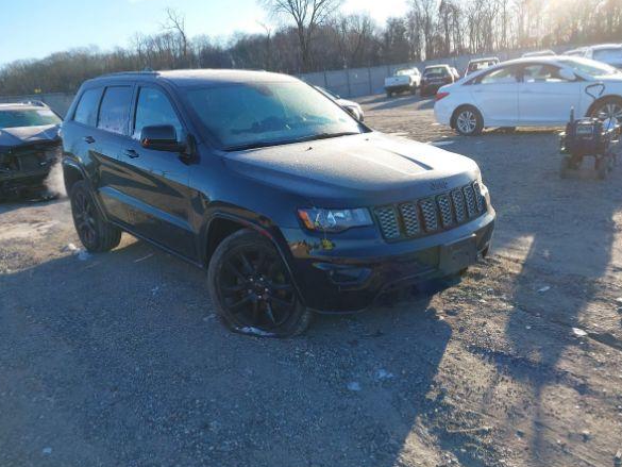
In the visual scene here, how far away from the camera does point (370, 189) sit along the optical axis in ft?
10.7

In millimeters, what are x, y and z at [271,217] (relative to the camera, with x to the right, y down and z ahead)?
(-249, -101, 3362)

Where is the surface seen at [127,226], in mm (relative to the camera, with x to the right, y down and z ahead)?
(-1800, -73, 5196)

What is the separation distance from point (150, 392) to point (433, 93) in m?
29.3

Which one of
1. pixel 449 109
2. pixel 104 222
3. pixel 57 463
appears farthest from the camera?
pixel 449 109

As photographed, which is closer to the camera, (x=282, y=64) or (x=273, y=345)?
(x=273, y=345)

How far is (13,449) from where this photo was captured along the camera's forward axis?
2.80 m

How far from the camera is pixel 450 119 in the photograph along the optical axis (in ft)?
40.8

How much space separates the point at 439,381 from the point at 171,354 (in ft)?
5.92

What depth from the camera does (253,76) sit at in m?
4.93

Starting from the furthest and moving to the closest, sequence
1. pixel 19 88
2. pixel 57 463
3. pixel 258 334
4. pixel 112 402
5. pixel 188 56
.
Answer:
1. pixel 188 56
2. pixel 19 88
3. pixel 258 334
4. pixel 112 402
5. pixel 57 463

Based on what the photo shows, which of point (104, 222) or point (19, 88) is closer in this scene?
point (104, 222)

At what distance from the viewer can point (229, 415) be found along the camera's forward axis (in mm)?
2971

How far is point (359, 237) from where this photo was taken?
127 inches

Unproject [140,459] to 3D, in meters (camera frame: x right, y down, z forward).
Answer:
(-0.86, 1.13, 2.66)

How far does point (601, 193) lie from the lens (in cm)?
675

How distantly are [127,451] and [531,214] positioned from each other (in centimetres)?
512

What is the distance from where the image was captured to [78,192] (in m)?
6.09

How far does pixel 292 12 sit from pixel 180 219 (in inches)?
2719

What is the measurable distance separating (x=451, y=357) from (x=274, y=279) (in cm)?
125

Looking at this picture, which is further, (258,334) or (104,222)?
(104,222)

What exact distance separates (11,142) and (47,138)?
1.88 ft

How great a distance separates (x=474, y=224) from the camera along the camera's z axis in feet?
12.2
